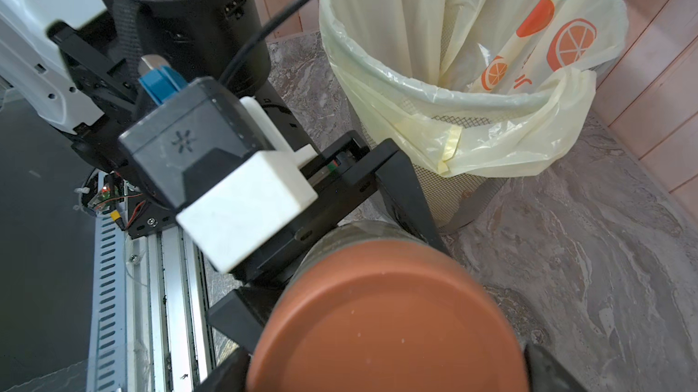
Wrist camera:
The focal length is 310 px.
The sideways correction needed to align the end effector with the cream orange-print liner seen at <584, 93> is 13 centimeters right.
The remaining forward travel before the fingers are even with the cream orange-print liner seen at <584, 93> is 15 centimeters.
